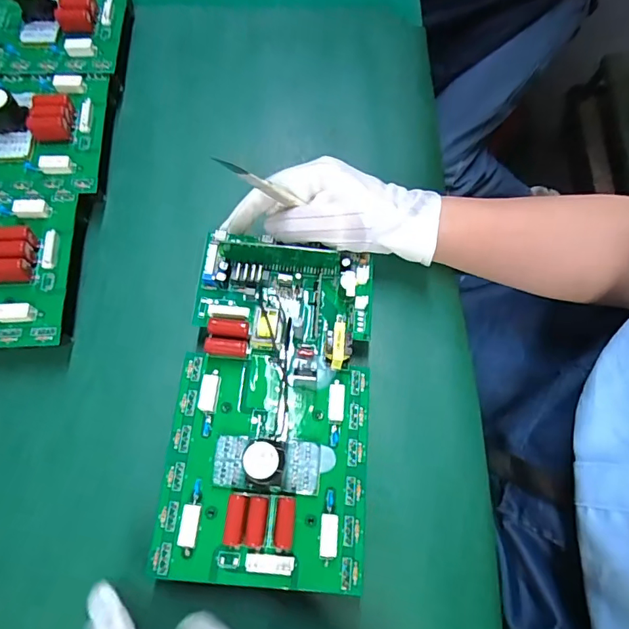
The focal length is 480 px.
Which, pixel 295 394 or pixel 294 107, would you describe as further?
pixel 294 107

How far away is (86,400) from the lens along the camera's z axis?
340mm

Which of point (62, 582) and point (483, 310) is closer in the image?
point (62, 582)

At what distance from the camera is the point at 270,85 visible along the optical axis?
43.8 centimetres

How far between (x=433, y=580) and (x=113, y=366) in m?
0.265

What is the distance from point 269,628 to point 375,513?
93 millimetres

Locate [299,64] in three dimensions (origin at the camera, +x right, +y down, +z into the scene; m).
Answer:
(-0.015, -0.238, 0.452)

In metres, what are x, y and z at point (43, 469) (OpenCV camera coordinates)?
(-0.183, 0.104, 0.321)

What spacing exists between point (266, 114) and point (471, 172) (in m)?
0.584

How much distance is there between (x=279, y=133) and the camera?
0.425 m

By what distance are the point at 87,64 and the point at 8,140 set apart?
9.5 centimetres

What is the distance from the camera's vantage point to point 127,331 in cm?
35.8

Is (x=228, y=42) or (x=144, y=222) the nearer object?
(x=144, y=222)

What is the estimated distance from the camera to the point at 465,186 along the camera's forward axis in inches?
35.65

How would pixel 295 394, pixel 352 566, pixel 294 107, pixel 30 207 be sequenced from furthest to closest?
1. pixel 294 107
2. pixel 30 207
3. pixel 295 394
4. pixel 352 566

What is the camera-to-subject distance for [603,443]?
317mm

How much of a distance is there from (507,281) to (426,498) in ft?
0.620

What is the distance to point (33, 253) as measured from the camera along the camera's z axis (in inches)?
13.27

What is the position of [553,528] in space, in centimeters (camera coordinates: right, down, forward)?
(18.2, 16.3, 36.3)

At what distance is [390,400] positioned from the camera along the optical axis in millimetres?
353

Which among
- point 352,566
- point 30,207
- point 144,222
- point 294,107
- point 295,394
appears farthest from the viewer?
point 294,107

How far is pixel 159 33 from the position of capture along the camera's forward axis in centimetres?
46.6

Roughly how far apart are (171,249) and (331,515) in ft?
0.751
